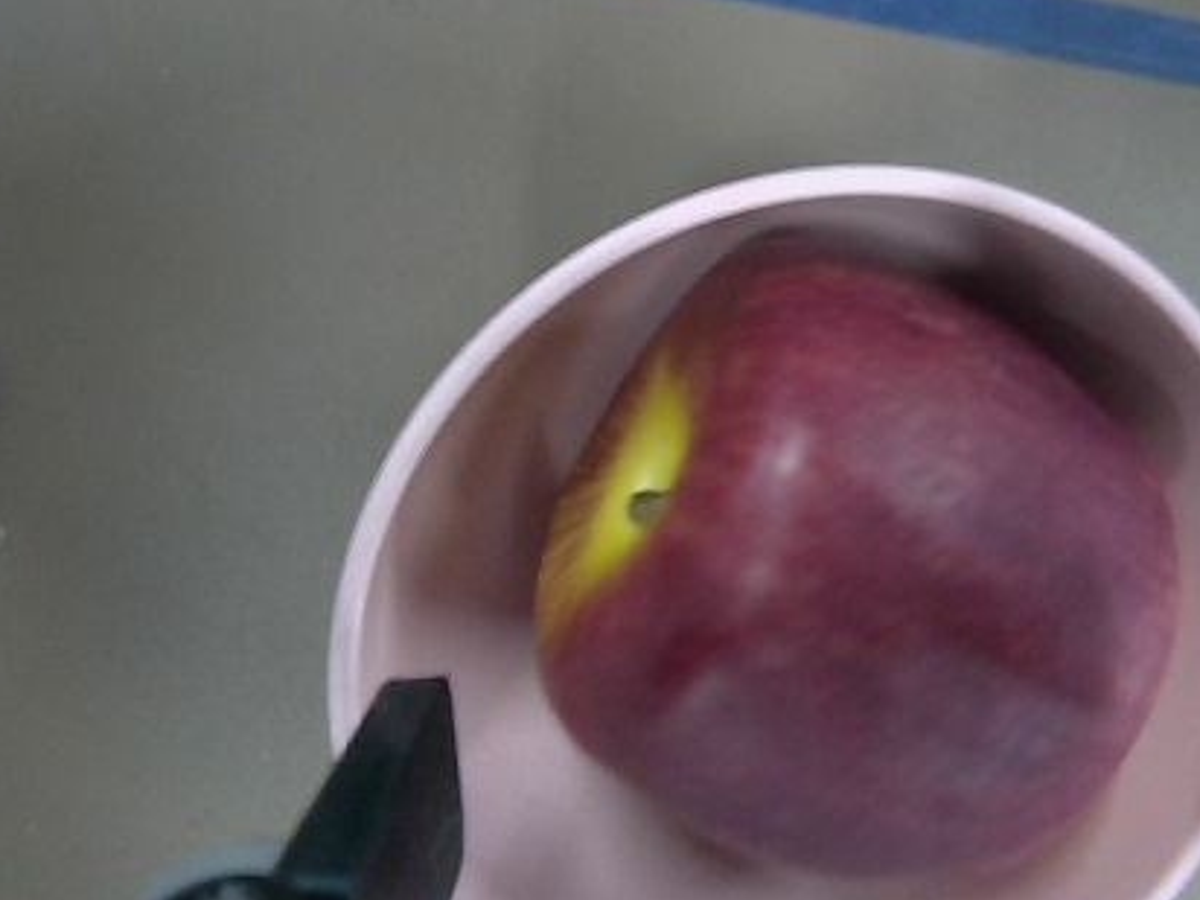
Q: Would a 15 cm slot accommodate the apple widthwise?
a) No
b) Yes
A: b
Q: How far away from the viewer does the apple sit?
a) 23.8 cm
b) 6.7 cm
c) 15.6 cm
d) 10.3 cm
A: c
